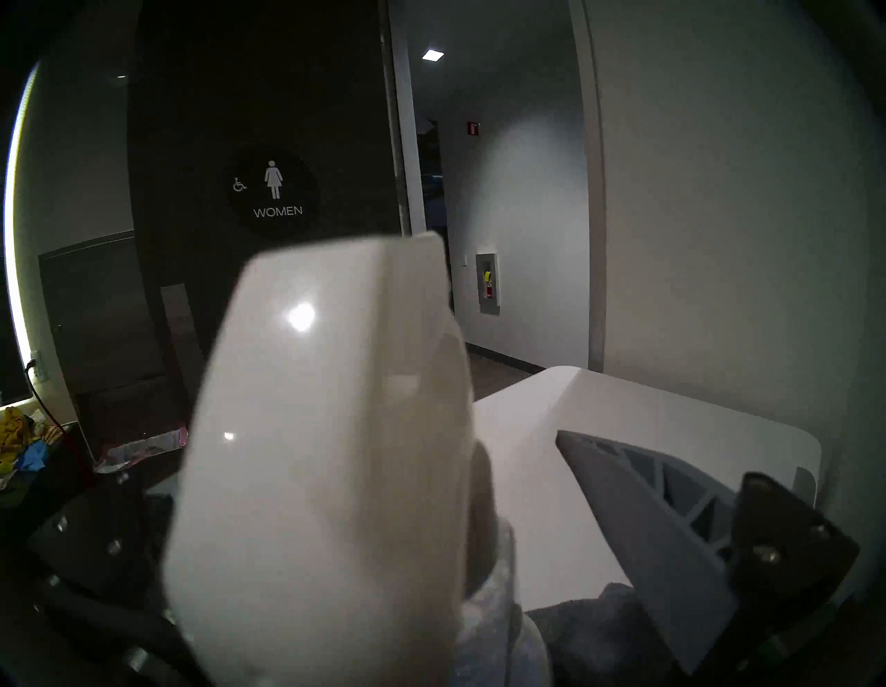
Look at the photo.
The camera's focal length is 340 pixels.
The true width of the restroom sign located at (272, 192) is 32cm.
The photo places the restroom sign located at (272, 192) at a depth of 104cm.
